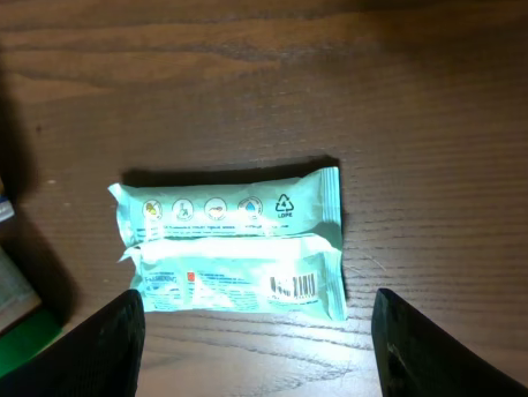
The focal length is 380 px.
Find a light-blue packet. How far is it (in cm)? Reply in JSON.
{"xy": [235, 245], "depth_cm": 20.3}
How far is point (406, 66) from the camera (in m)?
0.181
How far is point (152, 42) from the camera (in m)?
0.210
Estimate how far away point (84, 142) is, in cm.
23.5
